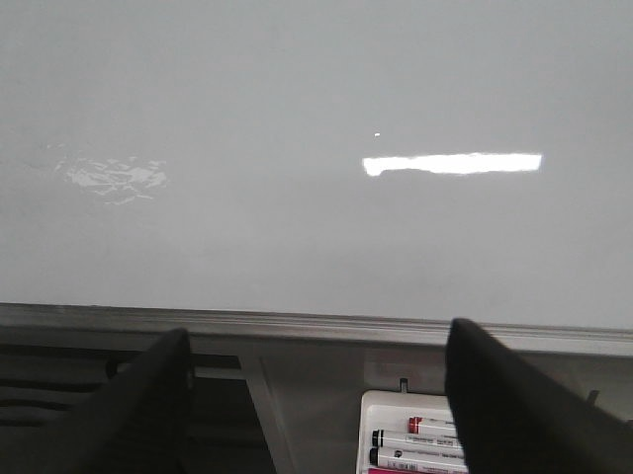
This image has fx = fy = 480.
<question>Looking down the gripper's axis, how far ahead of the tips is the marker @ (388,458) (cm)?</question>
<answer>approx. 22.7 cm</answer>
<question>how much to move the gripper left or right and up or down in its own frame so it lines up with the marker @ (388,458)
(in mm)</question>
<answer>right 61 mm and down 268 mm</answer>
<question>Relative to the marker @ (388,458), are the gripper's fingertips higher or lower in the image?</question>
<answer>higher</answer>
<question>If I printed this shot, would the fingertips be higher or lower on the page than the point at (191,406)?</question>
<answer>higher</answer>
